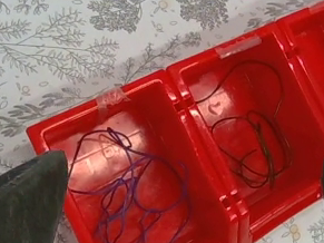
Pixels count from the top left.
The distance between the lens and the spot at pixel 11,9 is 420 millimeters.
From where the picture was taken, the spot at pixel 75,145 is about 406 millimeters away.
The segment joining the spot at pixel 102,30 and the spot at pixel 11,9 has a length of 85 millimeters.
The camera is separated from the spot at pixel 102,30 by 439 millimeters.
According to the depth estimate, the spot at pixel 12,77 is 410 millimeters from the camera.
